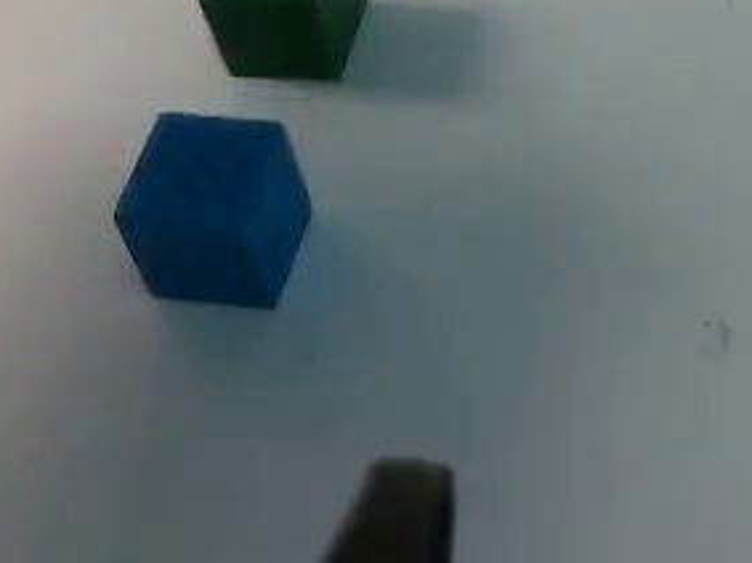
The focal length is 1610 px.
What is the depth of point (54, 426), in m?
0.568
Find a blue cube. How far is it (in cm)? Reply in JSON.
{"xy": [211, 216], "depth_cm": 55.5}
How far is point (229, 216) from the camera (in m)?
0.554
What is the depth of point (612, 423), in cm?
53.8
